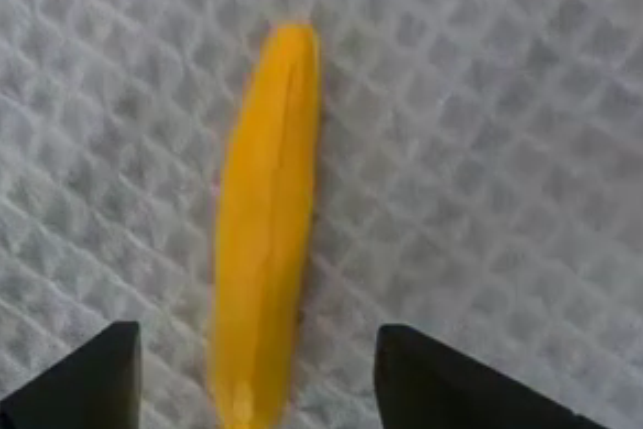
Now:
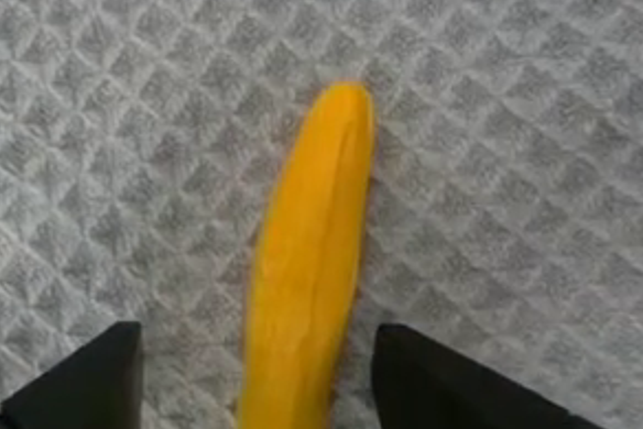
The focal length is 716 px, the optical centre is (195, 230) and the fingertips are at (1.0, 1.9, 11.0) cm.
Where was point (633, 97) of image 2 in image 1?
[563, 16]
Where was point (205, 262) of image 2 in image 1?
[173, 202]
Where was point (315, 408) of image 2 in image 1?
[282, 327]
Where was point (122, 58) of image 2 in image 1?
[82, 18]
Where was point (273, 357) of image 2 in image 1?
[239, 283]
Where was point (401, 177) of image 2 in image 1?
[351, 107]
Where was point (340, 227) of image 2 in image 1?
[293, 160]
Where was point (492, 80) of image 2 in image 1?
[431, 10]
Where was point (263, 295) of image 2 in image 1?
[226, 228]
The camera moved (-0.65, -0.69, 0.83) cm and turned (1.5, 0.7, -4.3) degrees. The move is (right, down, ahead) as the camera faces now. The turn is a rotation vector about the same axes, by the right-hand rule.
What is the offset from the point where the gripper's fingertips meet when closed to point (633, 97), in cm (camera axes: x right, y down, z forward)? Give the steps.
Match in image 1: (563, 16)
Lens distortion: small
Corrected for the turn = (563, 16) rotated by (-1.5, -0.7, 4.3) degrees = (564, 65)
Disparity in x = 564 − 633 = -69 px
Pixels from centre = 564 − 195 = 369 px
Depth = (focal length × move right − pixels from centre × move ahead) ÷ disparity = (716 × (-0.65) − 369 × 0.83) ÷ (-69) = (-465.4 − 306.27) ÷ (-69) = -771.67 ÷ (-69) = 11.2 cm
Right of the camera = (x − centre x) × depth ÷ focal length = (633 − 195) × 11.2 ÷ 716 = 6.9 cm
Down from the camera = (y − centre y) × depth ÷ focal length = (97 − 230) × 11.2 ÷ 716 = -2.1 cm
From the fingertips = (right, down, depth) − fingertips = (6.9, -2.1, 11.2) − (1.0, 1.9, 11.0) = (5.9, -4.0, 0.2) cm
Between the fingers? no
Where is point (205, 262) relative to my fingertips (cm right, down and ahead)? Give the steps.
Match in image 1: (173, 202)
Lens distortion: small
Corrected for the turn = (173, 202) rotated by (-1.5, -0.7, 4.3) degrees = (166, 219)
Disparity in y = 219 − 262 = -43 px
Pixels from centre = 219 − 230 = -11 px
Depth = (focal length × move down − pixels from centre × move ahead) ÷ disparity = (716 × (-0.69) − (-11) × 0.83) ÷ (-43) = (-494.04 − (-9.13)) ÷ (-43) = -484.91 ÷ (-43) = 11.3 cm
Right of the camera = (x − centre x) × depth ÷ focal length = (205 − 195) × 11.3 ÷ 716 = 0.2 cm
Down from the camera = (y − centre y) × depth ÷ focal length = (262 − 230) × 11.3 ÷ 716 = 0.5 cm
From the fingertips = (right, down, depth) − fingertips = (0.2, 0.5, 11.3) − (1.0, 1.9, 11.0) = (-0.8, -1.4, 0.3) cm
Between the fingers? maybe
